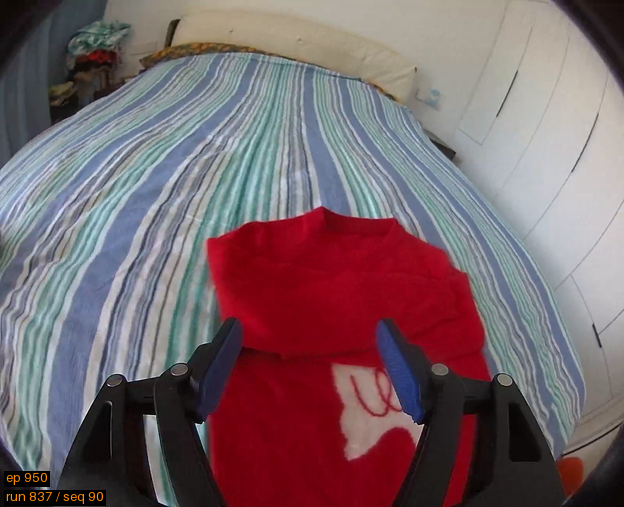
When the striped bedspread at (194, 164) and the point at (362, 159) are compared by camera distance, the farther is the point at (362, 159).
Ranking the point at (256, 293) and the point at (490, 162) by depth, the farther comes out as the point at (490, 162).
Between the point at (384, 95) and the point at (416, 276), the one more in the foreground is the point at (416, 276).
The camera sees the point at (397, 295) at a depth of 292 millimeters.
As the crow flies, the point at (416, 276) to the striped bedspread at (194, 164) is 416 millimeters.
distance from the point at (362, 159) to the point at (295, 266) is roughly 481 millimeters
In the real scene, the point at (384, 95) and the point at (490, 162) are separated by 904 millimeters, point to point.
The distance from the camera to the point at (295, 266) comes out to 282 millimeters.
